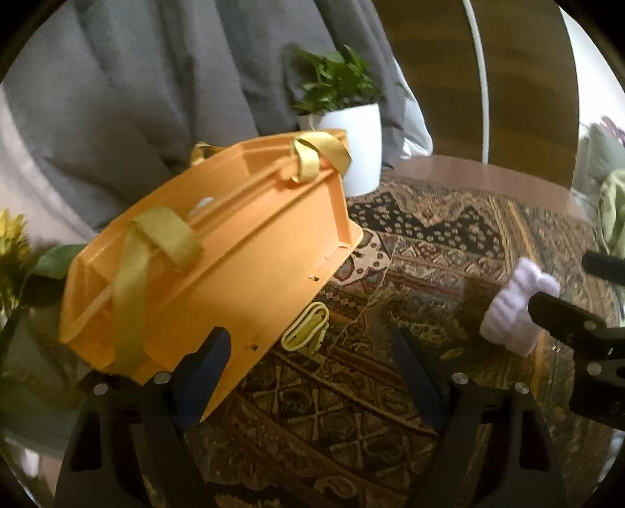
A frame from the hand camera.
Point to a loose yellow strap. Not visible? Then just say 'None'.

(307,328)

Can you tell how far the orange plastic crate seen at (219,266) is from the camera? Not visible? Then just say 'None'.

15.7 centimeters.

